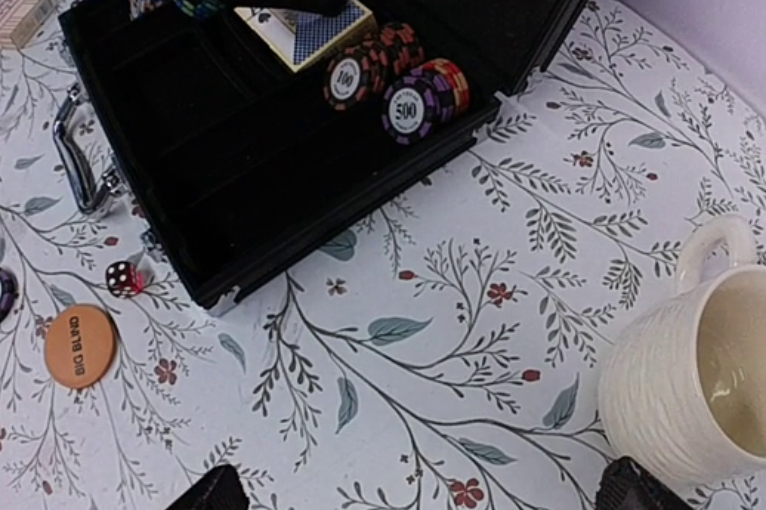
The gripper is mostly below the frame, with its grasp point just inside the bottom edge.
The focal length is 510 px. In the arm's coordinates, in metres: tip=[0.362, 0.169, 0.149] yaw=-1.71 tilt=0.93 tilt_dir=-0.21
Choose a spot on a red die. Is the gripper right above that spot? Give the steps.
Red die: at (123, 278)
Going straight down, the gripper lands at: (398, 487)
Error right in the picture ≈ -0.149 m
Error up in the picture ≈ 0.098 m
Picture right, in the arm's axes = (cos(yaw), sin(yaw)) = (cos(-1.71), sin(-1.71)) = (-0.139, -0.990)
Picture up, in the arm's axes = (-sin(yaw), cos(yaw)) = (0.990, -0.139)
Move = error right * picture right + error up * picture up = -0.149 * (-0.139, -0.990) + 0.098 * (0.990, -0.139) = (0.118, 0.134) m
Target = tip + move = (0.362, 0.169) + (0.118, 0.134) = (0.480, 0.303) m
Length of the move = sqrt(0.118^2 + 0.134^2) = 0.179 m
Lined up (within 0.02 m)? 0.179 >= 0.02, so no
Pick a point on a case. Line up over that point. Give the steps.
Case: at (244, 172)
Going straight down, the gripper lands at: (398, 487)
Error right in the picture ≈ -0.084 m
Error up in the picture ≈ 0.159 m
Picture right, in the arm's axes = (cos(yaw), sin(yaw)) = (cos(-1.71), sin(-1.71)) = (-0.139, -0.990)
Picture up, in the arm's axes = (-sin(yaw), cos(yaw)) = (0.990, -0.139)
Move = error right * picture right + error up * picture up = -0.084 * (-0.139, -0.990) + 0.159 * (0.990, -0.139) = (0.169, 0.061) m
Target = tip + move = (0.362, 0.169) + (0.169, 0.061) = (0.531, 0.230) m
Length of the move = sqrt(0.169^2 + 0.061^2) = 0.180 m
Lined up to begin with (within 0.02 m)? 0.180 >= 0.02, so no
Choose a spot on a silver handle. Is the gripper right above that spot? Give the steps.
Silver handle: at (93, 200)
Going straight down, the gripper lands at: (398, 487)
Error right in the picture ≈ -0.182 m
Error up in the picture ≈ 0.146 m
Picture right, in the arm's axes = (cos(yaw), sin(yaw)) = (cos(-1.71), sin(-1.71)) = (-0.139, -0.990)
Picture up, in the arm's axes = (-sin(yaw), cos(yaw)) = (0.990, -0.139)
Move = error right * picture right + error up * picture up = -0.182 * (-0.139, -0.990) + 0.146 * (0.990, -0.139) = (0.170, 0.160) m
Target = tip + move = (0.362, 0.169) + (0.170, 0.160) = (0.532, 0.329) m
Length of the move = sqrt(0.170^2 + 0.160^2) = 0.233 m
Lined up (within 0.02 m)? 0.233 >= 0.02, so no
